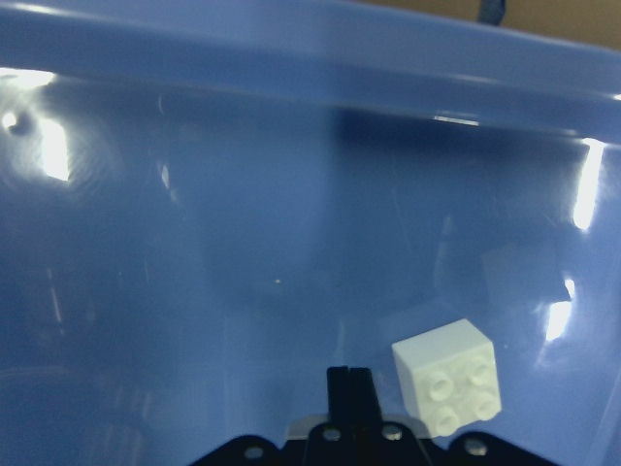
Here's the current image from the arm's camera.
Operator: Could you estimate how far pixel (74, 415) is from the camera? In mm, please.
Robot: 155
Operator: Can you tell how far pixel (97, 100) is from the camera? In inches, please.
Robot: 5.1
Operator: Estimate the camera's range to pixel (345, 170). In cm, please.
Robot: 15.1
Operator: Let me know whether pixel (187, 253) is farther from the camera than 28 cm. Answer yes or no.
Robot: no
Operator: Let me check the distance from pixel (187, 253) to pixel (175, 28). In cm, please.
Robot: 7.0
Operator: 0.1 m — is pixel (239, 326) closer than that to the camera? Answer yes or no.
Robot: no
